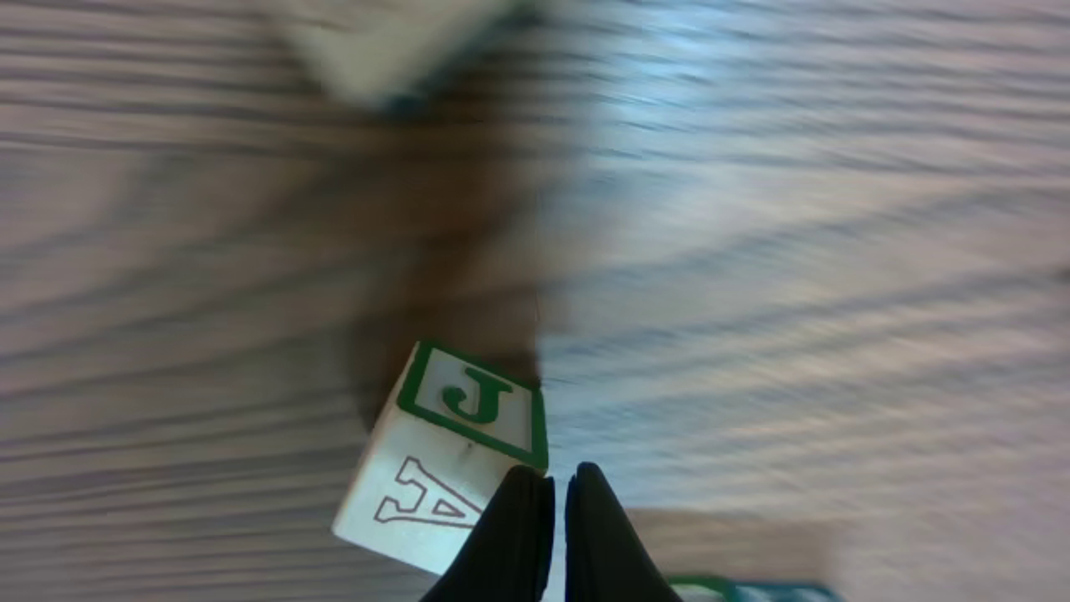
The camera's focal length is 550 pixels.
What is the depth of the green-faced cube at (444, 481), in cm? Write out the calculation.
Physical size ≈ 4.1 cm
Edge pixels: (409, 562), (494, 371)
Size in the image = √((494 − 409)² + (562 − 371)²) = 209 px
Distance = focal length × physical size / size in the image = 550 × 4.1 / 209 = 10.8 cm
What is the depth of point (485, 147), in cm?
10.4
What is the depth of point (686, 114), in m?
0.102
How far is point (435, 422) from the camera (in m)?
0.098
